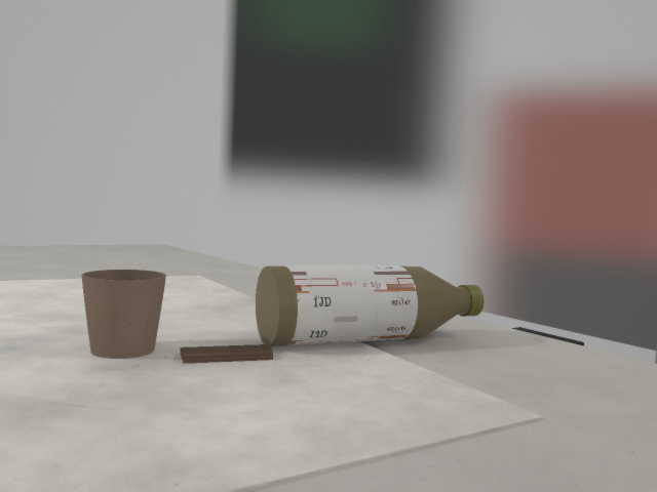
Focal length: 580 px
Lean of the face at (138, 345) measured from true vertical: 8 deg
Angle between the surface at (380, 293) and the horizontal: 65 deg
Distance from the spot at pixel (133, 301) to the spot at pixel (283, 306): 4 inches
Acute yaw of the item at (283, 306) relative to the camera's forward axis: 67 deg
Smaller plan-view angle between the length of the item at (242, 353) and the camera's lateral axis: 19 deg
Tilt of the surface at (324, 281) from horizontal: 43 deg
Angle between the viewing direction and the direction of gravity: 85 deg
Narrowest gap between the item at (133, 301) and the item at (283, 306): 3 inches
